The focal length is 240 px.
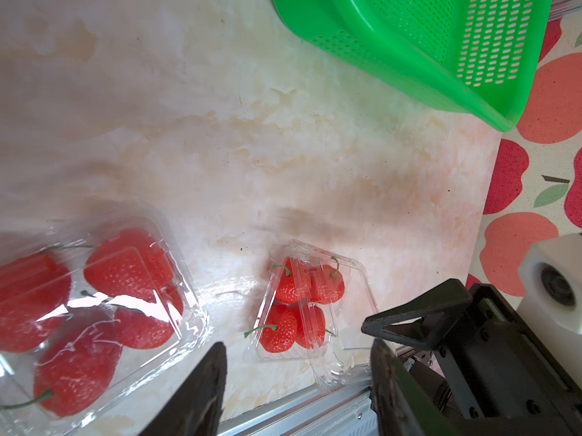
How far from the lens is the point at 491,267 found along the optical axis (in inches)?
23.97

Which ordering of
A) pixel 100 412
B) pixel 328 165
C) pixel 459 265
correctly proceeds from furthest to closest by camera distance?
pixel 459 265 → pixel 328 165 → pixel 100 412

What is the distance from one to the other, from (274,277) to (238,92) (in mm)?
157

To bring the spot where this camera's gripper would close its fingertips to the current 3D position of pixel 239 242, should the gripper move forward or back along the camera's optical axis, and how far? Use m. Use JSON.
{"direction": "forward", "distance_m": 0.119}

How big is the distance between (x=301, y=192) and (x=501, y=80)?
316 mm

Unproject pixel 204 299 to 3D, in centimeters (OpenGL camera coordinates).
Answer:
(-7.2, -6.3, -20.6)

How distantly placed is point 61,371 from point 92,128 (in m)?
0.127

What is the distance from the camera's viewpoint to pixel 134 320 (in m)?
0.147

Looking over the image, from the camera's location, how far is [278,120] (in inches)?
8.49

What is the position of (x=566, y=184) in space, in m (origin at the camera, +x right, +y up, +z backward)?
(0.597, 0.069, -0.514)

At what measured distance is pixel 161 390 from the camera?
19.9 cm

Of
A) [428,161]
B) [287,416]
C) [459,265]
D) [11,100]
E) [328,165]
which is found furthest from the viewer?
[459,265]

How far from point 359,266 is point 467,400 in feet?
0.547

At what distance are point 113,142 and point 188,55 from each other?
0.074m

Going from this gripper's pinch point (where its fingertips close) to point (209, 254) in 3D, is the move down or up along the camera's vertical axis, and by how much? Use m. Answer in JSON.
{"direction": "up", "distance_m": 0.021}

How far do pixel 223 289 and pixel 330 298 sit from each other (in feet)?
0.355

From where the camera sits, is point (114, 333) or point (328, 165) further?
point (328, 165)

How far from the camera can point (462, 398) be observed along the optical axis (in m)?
0.175

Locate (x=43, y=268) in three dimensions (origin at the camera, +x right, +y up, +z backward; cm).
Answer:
(-12.0, -2.3, -12.1)

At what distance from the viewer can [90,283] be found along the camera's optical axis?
13.5 cm

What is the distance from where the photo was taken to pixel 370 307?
1.164ft

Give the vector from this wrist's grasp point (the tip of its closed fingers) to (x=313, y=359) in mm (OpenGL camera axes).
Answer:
(26, -113, -205)

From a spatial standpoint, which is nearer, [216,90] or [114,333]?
[114,333]

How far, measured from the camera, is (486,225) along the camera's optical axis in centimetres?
62.4

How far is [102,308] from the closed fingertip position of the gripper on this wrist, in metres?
0.119

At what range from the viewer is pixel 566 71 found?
527 millimetres
